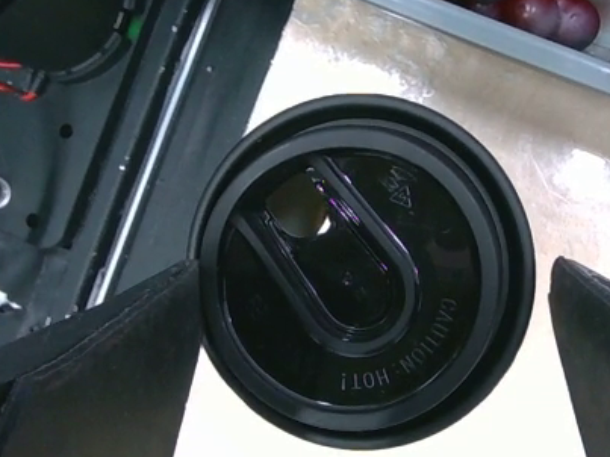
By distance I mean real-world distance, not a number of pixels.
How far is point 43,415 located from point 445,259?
0.09 m

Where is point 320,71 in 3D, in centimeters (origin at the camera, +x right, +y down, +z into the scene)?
(0.6, -6.4, 24.3)

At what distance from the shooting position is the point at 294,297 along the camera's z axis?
145 mm

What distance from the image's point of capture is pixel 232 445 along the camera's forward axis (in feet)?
0.85

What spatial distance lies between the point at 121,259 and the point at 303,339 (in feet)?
0.51

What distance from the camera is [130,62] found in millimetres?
255

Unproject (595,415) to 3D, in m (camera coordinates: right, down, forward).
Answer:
(0.057, 0.037, 0.112)

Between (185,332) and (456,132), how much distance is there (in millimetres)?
75

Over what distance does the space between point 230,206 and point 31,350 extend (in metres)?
0.06

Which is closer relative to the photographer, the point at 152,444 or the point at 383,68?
the point at 152,444

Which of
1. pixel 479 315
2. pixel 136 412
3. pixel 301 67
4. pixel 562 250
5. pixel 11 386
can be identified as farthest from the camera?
pixel 301 67

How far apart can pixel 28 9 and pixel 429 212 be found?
0.502 feet

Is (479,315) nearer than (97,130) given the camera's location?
Yes

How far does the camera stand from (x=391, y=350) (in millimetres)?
141

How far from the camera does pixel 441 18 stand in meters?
0.17

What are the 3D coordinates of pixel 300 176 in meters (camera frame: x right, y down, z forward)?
(-0.001, -0.012, 0.142)

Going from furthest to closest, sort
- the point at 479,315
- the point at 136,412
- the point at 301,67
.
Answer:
the point at 301,67
the point at 479,315
the point at 136,412

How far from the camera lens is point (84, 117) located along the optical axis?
259 millimetres

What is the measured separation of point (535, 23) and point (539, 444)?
0.16m

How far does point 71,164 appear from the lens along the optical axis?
26.2cm

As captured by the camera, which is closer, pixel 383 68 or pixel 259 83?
pixel 383 68

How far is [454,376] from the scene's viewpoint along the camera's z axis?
135 millimetres

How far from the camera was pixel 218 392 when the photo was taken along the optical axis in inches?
10.26
